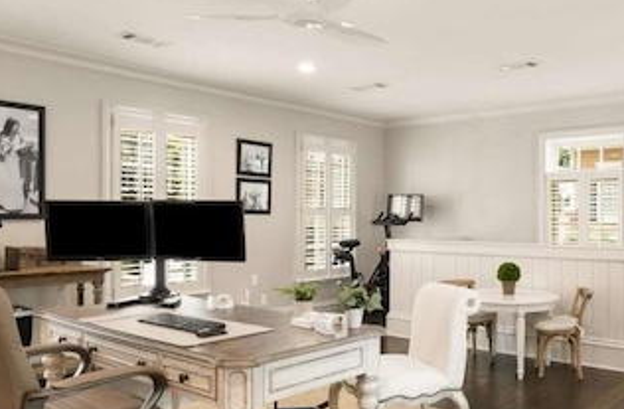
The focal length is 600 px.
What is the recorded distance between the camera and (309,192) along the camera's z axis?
23.5 ft

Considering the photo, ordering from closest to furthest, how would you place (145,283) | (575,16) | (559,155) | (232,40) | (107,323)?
1. (107,323)
2. (575,16)
3. (232,40)
4. (145,283)
5. (559,155)

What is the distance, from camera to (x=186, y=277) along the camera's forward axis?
586 cm

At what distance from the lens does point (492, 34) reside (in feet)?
13.7

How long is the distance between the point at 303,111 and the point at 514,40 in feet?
10.5

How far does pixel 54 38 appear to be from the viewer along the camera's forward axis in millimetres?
4807

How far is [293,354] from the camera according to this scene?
2197 millimetres

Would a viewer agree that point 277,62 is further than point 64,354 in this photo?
Yes

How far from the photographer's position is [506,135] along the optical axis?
6973 millimetres

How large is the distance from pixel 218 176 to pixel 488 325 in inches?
119

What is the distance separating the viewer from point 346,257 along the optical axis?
7.36 m

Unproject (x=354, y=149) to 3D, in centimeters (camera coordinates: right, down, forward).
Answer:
(58, -71, 776)

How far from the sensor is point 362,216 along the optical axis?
7.89 metres

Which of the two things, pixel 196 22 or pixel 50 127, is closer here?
pixel 196 22

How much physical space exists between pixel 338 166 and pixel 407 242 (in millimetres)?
1720

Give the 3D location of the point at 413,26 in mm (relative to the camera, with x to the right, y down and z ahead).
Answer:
(715, -1221, 4088)

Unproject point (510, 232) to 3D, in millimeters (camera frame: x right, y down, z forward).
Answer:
(2395, 332, 6927)

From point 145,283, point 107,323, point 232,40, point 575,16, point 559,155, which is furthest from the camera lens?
point 559,155

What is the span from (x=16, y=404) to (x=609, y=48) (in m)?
4.37

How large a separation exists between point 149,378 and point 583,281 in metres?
3.97

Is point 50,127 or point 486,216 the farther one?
point 486,216

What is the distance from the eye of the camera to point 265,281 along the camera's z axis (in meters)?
6.63

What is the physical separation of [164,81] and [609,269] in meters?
4.33
